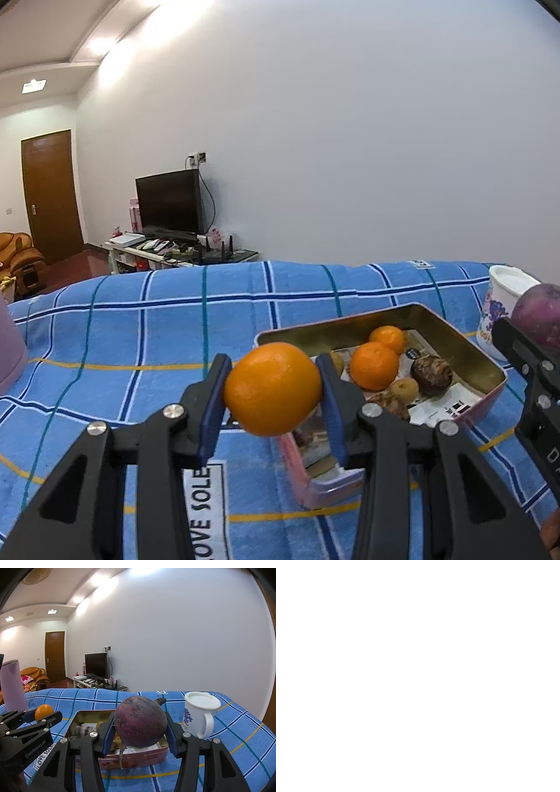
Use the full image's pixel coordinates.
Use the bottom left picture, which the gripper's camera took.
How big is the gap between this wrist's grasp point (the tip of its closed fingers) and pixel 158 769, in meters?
0.123

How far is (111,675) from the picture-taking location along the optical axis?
1836 millimetres

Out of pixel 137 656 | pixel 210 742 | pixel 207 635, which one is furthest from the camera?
pixel 137 656

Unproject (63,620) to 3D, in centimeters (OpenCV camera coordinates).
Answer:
(-317.5, -279.2, 291.4)

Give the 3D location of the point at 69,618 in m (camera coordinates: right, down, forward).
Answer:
(-2.801, -2.753, 2.908)

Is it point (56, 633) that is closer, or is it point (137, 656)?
point (137, 656)

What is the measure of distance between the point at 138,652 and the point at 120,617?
2.421 feet

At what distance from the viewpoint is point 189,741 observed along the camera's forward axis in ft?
0.217

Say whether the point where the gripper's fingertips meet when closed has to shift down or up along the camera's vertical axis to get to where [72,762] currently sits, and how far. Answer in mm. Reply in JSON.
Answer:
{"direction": "down", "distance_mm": 20}

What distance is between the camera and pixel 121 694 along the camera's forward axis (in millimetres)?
355

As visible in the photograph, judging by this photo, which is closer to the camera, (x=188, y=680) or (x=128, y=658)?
(x=188, y=680)

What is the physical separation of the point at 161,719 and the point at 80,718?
0.843ft

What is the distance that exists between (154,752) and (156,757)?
0.058 feet

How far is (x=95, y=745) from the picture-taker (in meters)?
0.066

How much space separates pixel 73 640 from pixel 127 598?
8.171ft

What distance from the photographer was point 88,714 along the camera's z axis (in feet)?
0.856

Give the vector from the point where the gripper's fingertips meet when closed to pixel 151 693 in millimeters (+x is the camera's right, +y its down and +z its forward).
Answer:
(42, -15, 231)

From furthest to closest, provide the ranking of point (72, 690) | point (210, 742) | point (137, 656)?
point (137, 656) → point (72, 690) → point (210, 742)

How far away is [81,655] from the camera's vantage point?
2.489m

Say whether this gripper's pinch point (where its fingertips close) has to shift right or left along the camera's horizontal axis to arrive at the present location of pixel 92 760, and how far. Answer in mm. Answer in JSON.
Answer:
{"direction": "left", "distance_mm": 30}

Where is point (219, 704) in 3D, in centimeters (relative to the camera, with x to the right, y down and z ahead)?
(19.5, 4.2, 20.0)

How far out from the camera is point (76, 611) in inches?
97.45

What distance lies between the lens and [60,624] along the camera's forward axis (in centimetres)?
286.7

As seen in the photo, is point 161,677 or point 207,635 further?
point 161,677

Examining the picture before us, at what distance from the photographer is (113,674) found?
1811mm

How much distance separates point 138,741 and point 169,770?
13.9 cm

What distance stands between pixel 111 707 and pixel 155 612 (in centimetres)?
133.2
